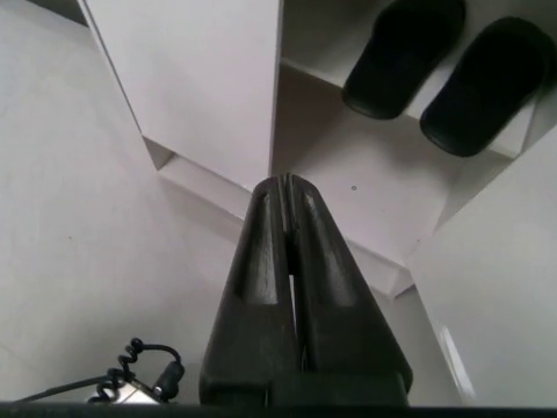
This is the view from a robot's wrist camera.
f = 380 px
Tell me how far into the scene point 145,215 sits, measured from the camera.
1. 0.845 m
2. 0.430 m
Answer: 1
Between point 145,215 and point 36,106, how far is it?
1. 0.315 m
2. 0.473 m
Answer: 2
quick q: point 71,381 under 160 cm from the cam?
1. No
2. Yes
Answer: 2
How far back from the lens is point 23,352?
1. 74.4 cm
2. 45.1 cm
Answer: 1
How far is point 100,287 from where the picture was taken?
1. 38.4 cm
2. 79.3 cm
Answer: 2
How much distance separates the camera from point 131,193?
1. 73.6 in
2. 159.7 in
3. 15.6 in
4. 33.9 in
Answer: 4
